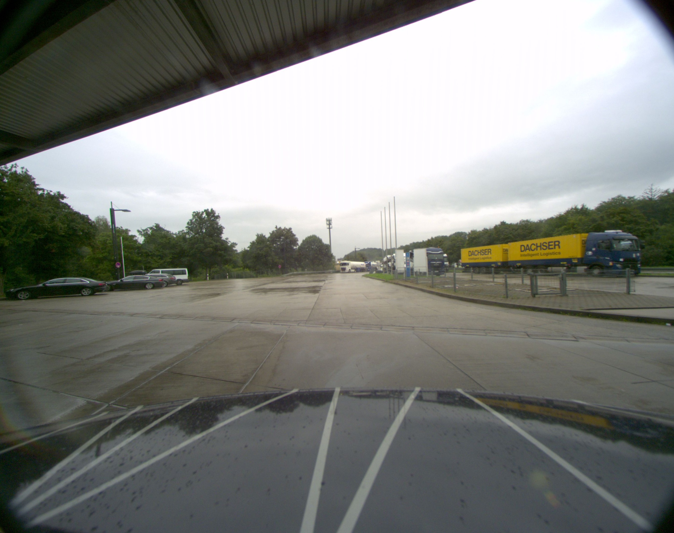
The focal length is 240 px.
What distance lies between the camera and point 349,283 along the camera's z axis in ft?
74.3

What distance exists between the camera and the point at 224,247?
1691 inches

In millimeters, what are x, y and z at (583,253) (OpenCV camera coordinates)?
(22299, -1421, 21566)

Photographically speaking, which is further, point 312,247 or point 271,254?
point 312,247

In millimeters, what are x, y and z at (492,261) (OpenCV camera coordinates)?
(20744, -983, 31764)

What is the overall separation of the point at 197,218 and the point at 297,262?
2565cm

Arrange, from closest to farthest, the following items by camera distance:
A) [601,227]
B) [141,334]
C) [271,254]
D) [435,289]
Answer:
[141,334]
[435,289]
[601,227]
[271,254]

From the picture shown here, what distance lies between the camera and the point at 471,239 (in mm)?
57051

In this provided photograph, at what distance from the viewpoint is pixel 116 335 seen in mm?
6526

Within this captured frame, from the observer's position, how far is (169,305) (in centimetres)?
1174

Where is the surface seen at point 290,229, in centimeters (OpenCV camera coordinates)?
(-1261, -1062, 6289)

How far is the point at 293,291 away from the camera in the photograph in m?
16.6

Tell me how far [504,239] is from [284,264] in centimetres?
5064

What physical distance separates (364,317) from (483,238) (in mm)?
57152

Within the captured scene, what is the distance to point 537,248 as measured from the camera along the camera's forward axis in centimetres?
2577

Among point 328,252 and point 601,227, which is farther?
point 328,252

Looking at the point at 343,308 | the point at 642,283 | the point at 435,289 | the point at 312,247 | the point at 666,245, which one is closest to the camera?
the point at 343,308

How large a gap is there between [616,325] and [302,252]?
191 feet

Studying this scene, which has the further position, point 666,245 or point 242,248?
point 242,248

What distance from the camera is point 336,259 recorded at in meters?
70.3

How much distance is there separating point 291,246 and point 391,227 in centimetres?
3338

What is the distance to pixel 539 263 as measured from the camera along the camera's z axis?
25.5m

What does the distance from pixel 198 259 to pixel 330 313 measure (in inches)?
1599
